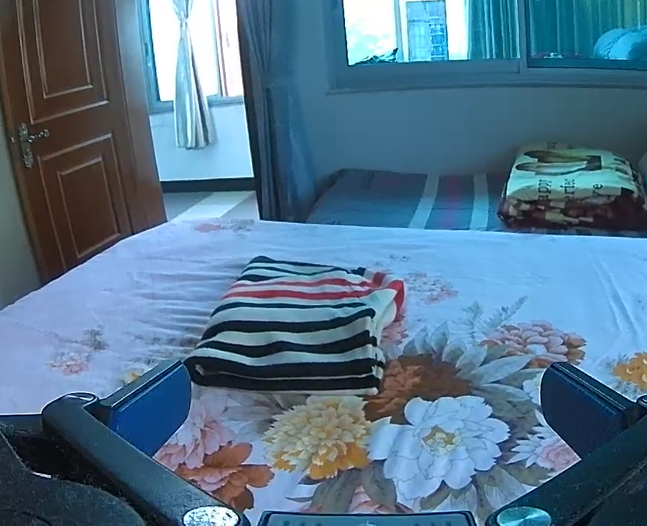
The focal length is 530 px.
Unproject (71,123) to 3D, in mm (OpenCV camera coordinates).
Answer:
(-1244, -661, 2324)

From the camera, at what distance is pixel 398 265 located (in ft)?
2.851

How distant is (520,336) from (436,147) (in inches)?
70.40

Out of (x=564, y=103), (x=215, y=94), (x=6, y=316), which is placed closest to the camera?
(x=6, y=316)

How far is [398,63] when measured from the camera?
7.414ft

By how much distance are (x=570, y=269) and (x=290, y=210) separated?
1.748 m

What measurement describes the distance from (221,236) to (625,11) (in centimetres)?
212.7

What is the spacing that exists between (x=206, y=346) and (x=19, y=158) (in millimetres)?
2022

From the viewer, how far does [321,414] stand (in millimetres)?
531

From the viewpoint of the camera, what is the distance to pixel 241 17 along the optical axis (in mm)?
2169

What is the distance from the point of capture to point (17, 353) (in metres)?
0.645

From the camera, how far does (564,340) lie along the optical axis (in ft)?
1.968

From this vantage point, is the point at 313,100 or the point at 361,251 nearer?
the point at 361,251

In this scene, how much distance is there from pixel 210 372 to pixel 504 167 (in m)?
1.958

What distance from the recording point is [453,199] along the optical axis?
1990 mm

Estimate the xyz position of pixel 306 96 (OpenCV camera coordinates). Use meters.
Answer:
(-0.088, -0.765, 2.376)

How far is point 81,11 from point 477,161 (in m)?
2.069

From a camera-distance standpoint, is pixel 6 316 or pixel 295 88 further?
pixel 295 88

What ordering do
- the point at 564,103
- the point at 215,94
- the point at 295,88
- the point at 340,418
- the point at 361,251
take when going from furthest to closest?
the point at 215,94 > the point at 295,88 > the point at 564,103 > the point at 361,251 > the point at 340,418

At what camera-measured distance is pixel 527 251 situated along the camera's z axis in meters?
0.853

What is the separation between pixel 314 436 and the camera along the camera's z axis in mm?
498

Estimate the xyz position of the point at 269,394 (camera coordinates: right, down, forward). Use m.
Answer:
(-0.060, 0.143, 0.569)
